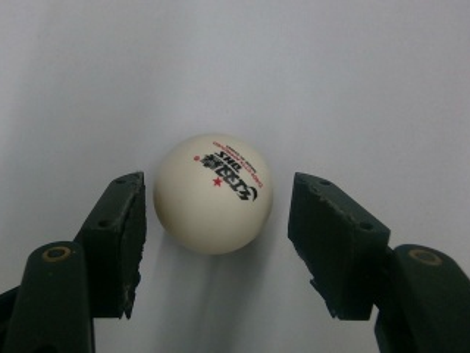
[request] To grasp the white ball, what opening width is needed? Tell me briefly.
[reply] The real width of the white ball is roughly 3.3 cm.
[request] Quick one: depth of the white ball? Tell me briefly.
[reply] From the lens, the white ball is about 8.4 cm away.
